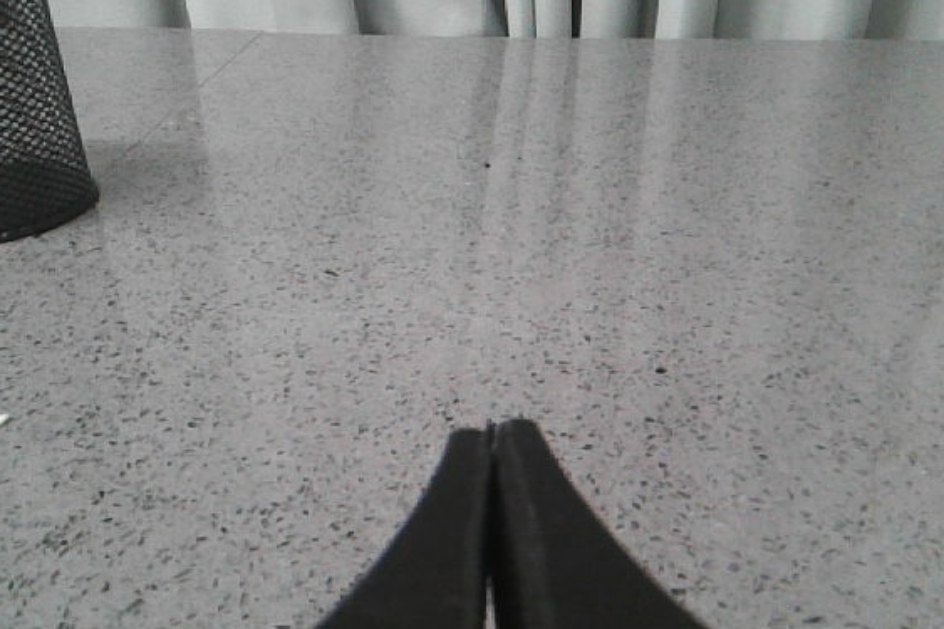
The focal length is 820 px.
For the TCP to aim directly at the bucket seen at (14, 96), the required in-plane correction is 17.6 centimeters left and 2.1 centimeters up.
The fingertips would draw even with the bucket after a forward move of 21.2 centimeters.
